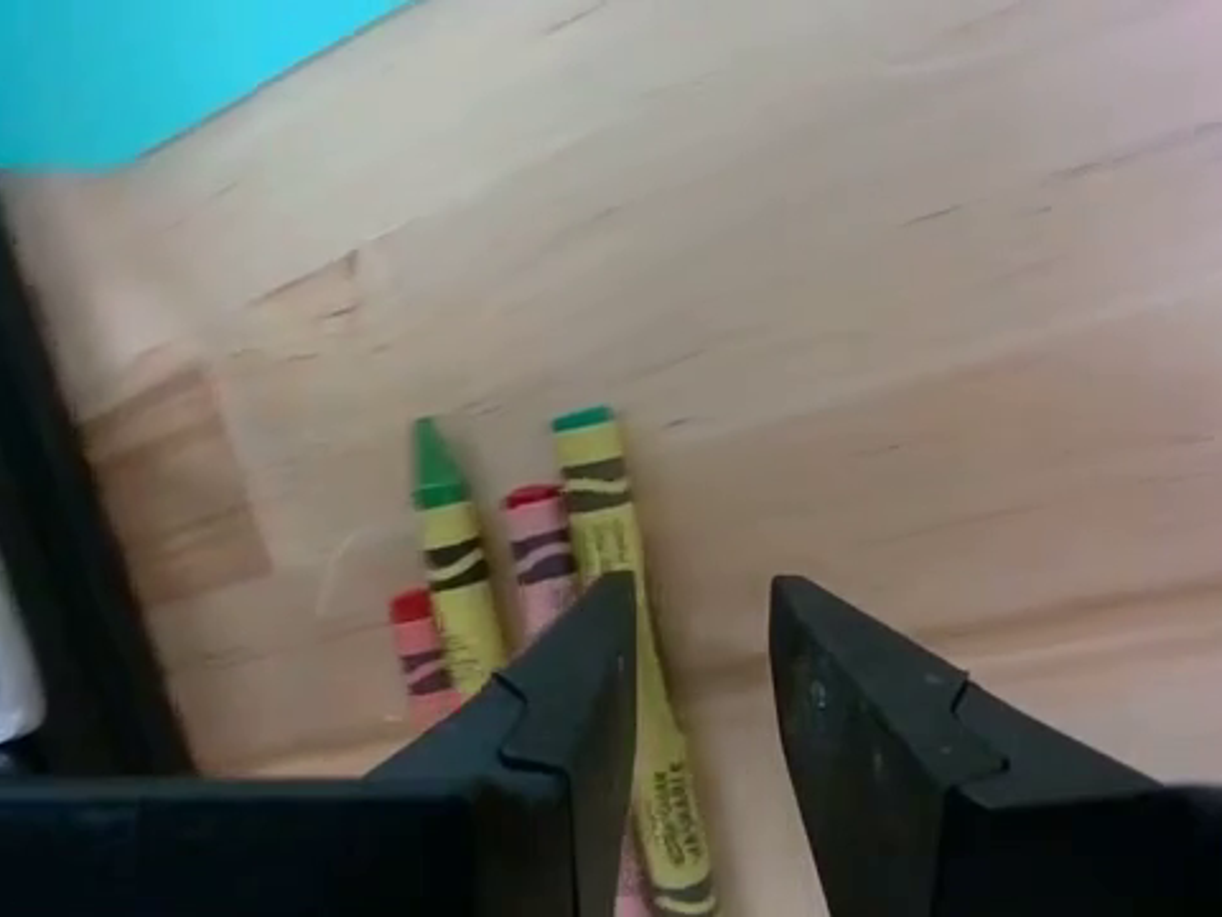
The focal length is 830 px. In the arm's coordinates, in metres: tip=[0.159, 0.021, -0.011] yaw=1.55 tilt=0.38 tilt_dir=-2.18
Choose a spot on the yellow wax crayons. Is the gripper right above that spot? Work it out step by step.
Yellow wax crayons: at (602, 503)
Going straight down, the gripper lands at: (715, 599)
Gap right in the image ≈ -0.015 m
Gap up in the image ≈ 0.013 m
Image right, in the arm's axes = (cos(yaw), sin(yaw)) = (cos(1.55), sin(1.55)) = (0.021, 1.000)
Image up, in the arm's axes = (-sin(yaw), cos(yaw)) = (-1.000, 0.021)
Move = gap right · image right + gap up · image up = -0.015 · (0.021, 1.000) + 0.013 · (-1.000, 0.021) = (-0.013, -0.015) m
Goal = tip + move = (0.159, 0.021) + (-0.013, -0.015) = (0.146, 0.006) m
Length of the move = √((-0.013)² + (-0.015)²) = 0.01985 m
Lined up (within 0.02 m)? 0.01985 < 0.02, so yes
